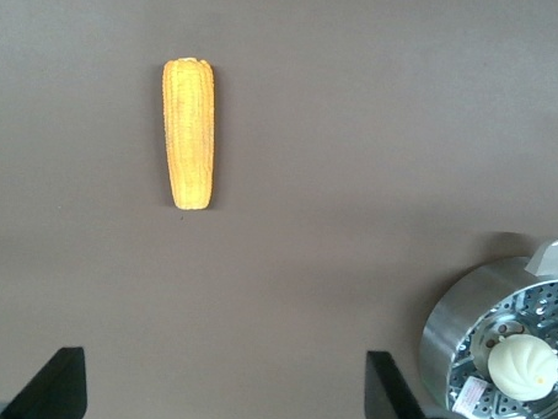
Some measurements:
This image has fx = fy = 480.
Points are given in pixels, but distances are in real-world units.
Question: Find the distance between pixel (x=189, y=339) and pixel (x=166, y=300).
Answer: 5.7 centimetres

Question: How far into the scene is pixel (x=166, y=300), counting from the camera?
Answer: 55.2 centimetres

Question: Out of pixel (x=189, y=339) and pixel (x=6, y=26), which one is the farther away?
Answer: Pixel (x=189, y=339)

Question: From where this photo was taken, how far away is pixel (x=315, y=380)?
Answer: 59.8 centimetres

